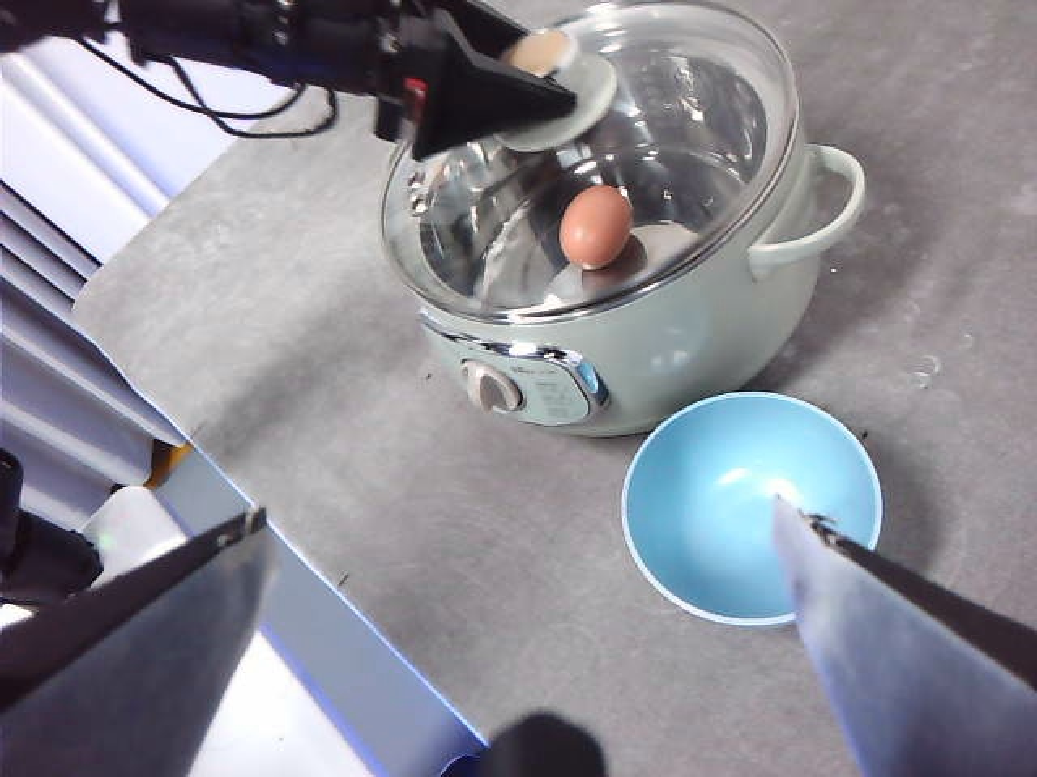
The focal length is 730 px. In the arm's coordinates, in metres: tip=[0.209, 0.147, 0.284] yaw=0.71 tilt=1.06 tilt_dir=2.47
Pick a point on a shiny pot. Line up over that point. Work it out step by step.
Shiny pot: at (559, 347)
Spot straight below the gripper: below the image
Gap right in the image: about -0.034 m
Gap up in the image: about 0.181 m
Image right, in the arm's axes = (cos(yaw), sin(yaw)) = (cos(0.71), sin(0.71)) = (0.758, 0.652)
Image up, in the arm's axes = (-sin(yaw), cos(yaw)) = (-0.652, 0.758)
Move = gap right * image right + gap up * image up = -0.034 * (0.758, 0.652) + 0.181 * (-0.652, 0.758) = (-0.144, 0.115) m
Goal = tip + move = (0.209, 0.147) + (-0.144, 0.115) = (0.065, 0.262) m
Length of the move = sqrt((-0.144)^2 + 0.115^2) = 0.184 m
Lined up already (within 0.02 m)? 0.184 >= 0.02, so no
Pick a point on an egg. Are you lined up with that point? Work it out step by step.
Egg: at (600, 217)
Spot straight below the gripper: below the image
Gap right in the image: about -0.012 m
Gap up in the image: about 0.296 m
Image right, in the arm's axes = (cos(yaw), sin(yaw)) = (cos(0.71), sin(0.71)) = (0.758, 0.652)
Image up, in the arm's axes = (-sin(yaw), cos(yaw)) = (-0.652, 0.758)
Move = gap right * image right + gap up * image up = -0.012 * (0.758, 0.652) + 0.296 * (-0.652, 0.758) = (-0.202, 0.217) m
Goal = tip + move = (0.209, 0.147) + (-0.202, 0.217) = (0.007, 0.364) m
Length of the move = sqrt((-0.202)^2 + 0.217^2) = 0.296 m
Lined up (within 0.02 m)? 0.296 >= 0.02, so no
